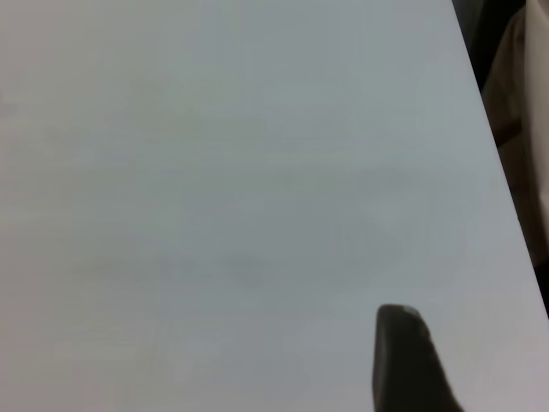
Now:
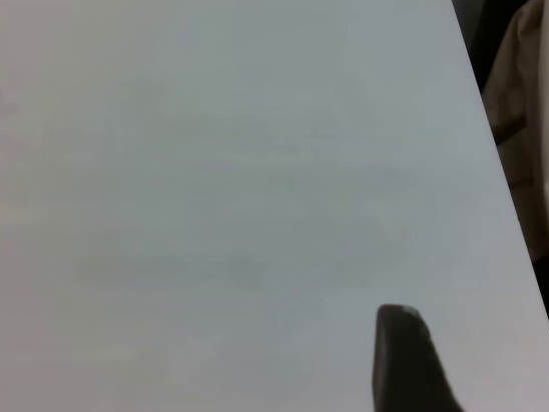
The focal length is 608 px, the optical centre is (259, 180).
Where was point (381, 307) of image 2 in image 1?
[381, 307]
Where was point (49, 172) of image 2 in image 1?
[49, 173]
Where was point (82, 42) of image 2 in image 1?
[82, 42]
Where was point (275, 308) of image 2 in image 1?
[275, 309]
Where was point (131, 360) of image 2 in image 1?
[131, 361]
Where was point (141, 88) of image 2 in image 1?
[141, 89]
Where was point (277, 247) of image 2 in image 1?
[277, 248]
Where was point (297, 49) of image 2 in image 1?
[297, 50]
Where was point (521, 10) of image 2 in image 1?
[518, 14]
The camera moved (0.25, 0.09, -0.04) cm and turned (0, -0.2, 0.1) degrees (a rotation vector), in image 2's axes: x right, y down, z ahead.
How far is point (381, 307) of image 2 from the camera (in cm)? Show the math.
Same point in image 1: (381, 307)
Lens distortion: small
Without the rotation = (381, 307) rotated by (0, 0.2, -0.1) degrees = (383, 307)
Parallax in x = 383 - 381 = 2 px, too small to triangulate
Estimated depth ~ 48.7 cm
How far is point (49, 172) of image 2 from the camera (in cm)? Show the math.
Same point in image 1: (49, 173)
Lens distortion: small
Without the rotation = (49, 173) rotated by (0, 0.2, -0.1) degrees = (51, 173)
Parallax in x = 51 - 49 = 2 px, too small to triangulate
Estimated depth ~ 53.8 cm
